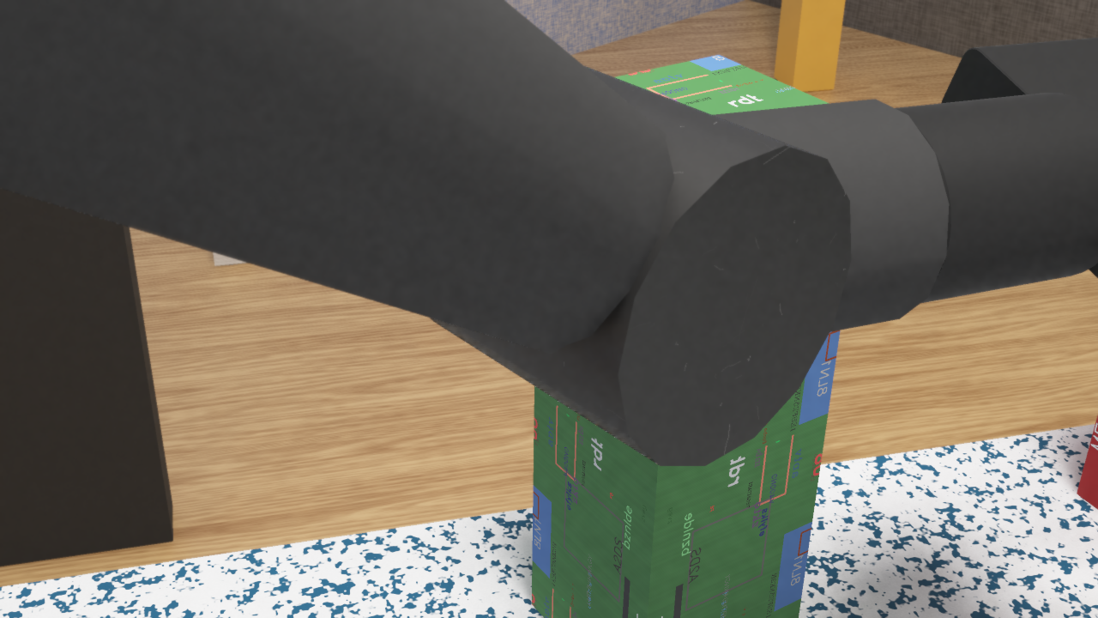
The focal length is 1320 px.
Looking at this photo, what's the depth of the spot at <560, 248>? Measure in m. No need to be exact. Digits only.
0.21
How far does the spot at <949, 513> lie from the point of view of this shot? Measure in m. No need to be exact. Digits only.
0.55
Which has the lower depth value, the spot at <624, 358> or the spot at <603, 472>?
spot at <624, 358>
